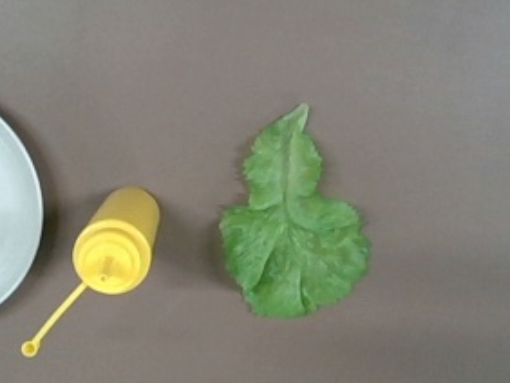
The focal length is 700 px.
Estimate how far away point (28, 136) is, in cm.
55.5
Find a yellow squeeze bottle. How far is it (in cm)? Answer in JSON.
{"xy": [114, 242], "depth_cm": 42.0}
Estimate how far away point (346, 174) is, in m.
0.565
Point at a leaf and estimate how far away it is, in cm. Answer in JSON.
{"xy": [295, 242], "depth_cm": 55.9}
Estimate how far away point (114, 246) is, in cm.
41.9
